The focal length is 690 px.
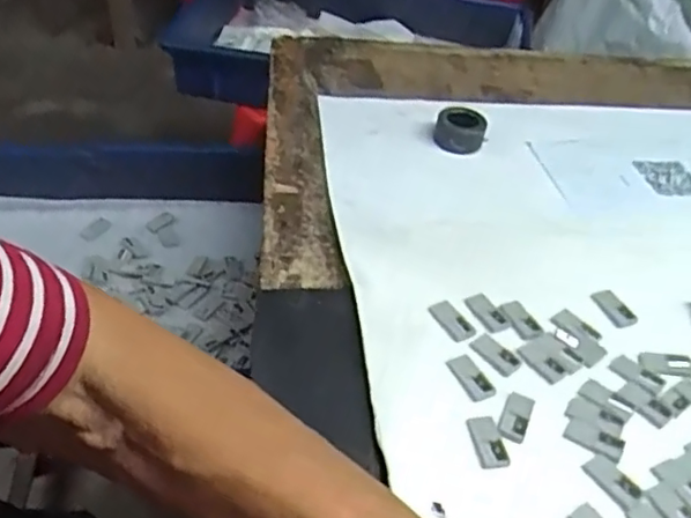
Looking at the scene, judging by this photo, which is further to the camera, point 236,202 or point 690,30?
point 690,30

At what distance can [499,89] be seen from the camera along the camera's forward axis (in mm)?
636

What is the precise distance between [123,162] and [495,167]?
1.305 ft

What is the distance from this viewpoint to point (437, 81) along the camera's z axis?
2.231 ft

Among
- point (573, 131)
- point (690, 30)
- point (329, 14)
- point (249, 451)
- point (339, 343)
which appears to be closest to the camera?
point (249, 451)

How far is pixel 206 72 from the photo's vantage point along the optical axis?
2.989 ft

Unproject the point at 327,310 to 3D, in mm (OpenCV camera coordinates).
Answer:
(-10, 29, 385)

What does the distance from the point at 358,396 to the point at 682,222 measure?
0.281 meters

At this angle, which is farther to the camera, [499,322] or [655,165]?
[655,165]

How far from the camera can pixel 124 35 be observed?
103.63 inches

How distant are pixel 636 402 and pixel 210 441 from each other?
0.759 feet

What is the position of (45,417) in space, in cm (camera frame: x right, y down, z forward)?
(-10.8, 5.7, 24.9)

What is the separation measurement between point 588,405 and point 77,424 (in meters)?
0.247

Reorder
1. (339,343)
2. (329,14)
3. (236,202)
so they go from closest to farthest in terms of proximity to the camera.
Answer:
(339,343)
(236,202)
(329,14)

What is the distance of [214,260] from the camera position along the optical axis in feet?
2.230

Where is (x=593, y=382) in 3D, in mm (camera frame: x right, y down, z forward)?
(133, 66, 372)

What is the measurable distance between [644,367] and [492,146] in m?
0.244

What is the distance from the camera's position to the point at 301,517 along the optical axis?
23.2 centimetres

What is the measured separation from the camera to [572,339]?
39.0cm

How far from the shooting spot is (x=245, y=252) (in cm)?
68.0

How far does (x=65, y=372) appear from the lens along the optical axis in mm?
247

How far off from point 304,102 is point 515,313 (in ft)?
0.960

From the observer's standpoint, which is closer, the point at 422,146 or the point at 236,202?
the point at 422,146
